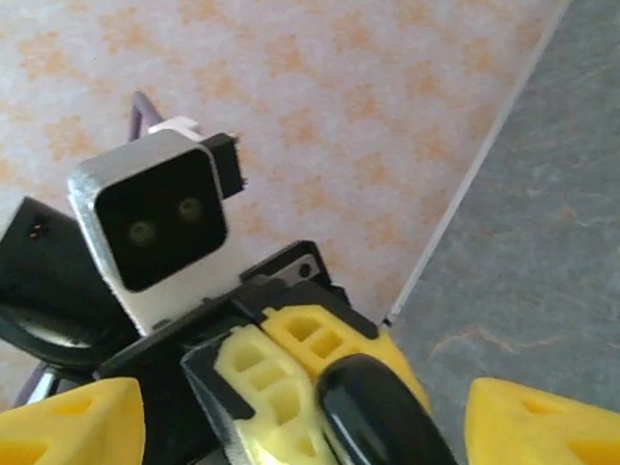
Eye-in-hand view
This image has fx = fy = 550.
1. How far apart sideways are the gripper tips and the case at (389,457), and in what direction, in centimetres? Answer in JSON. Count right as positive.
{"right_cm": 1.8}
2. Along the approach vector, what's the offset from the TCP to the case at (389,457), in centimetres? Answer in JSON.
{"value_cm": 1.2}
